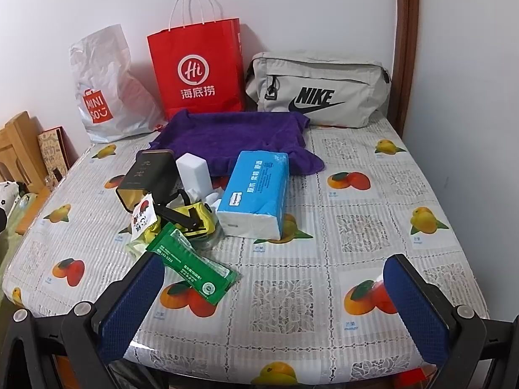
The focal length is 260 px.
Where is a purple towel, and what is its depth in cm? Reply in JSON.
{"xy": [227, 138], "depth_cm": 61.5}
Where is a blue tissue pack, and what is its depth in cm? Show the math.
Pixel: (256, 193)
Edge pixels: (225, 189), (285, 198)
Span in the image = sqrt((285 - 225)^2 + (198 - 189)^2) = 61 px
Physical span ≈ 9.3 cm
Depth = focal length * physical span / span in the image = 260 * 9.3 / 61 = 39.6 cm
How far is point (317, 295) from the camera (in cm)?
30.7
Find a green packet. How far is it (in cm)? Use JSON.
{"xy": [194, 268], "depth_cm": 32.2}
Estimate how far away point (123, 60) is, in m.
0.532
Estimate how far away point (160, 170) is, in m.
0.435
